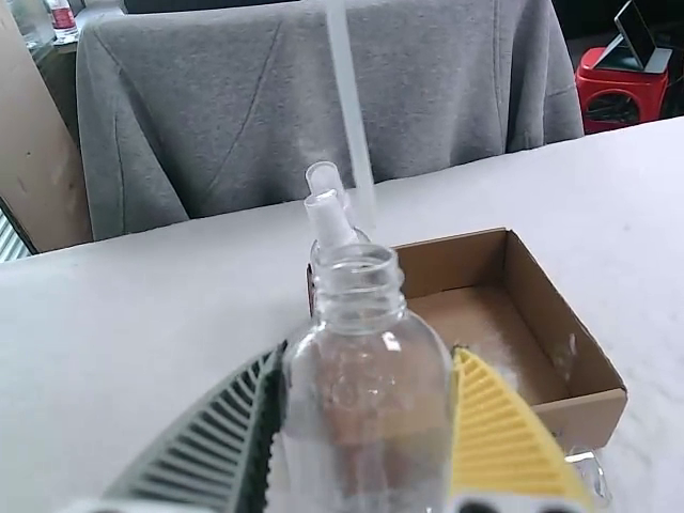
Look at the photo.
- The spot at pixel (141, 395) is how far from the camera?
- 36 cm
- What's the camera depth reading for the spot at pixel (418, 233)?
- 46 cm
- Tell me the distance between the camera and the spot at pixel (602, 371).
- 27 cm
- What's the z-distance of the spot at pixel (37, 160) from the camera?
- 102 cm
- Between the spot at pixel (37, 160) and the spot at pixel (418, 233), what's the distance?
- 93 cm
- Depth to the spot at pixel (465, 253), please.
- 38 cm
